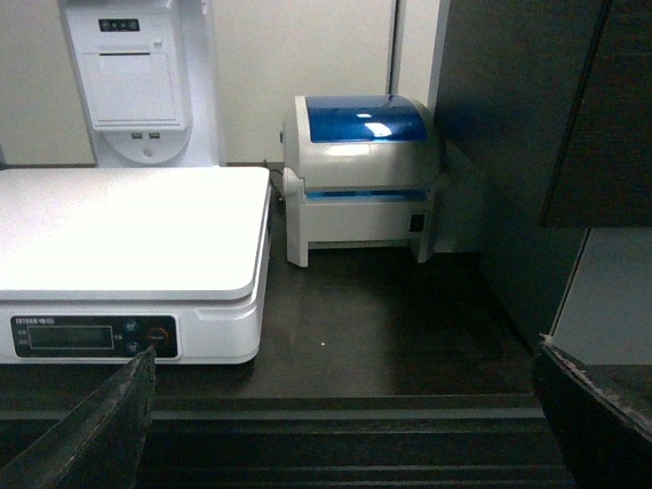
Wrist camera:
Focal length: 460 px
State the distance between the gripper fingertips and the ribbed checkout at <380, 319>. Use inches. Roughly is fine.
14 in
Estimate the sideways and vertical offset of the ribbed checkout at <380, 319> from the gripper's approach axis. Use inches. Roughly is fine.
right 3 in, down 8 in
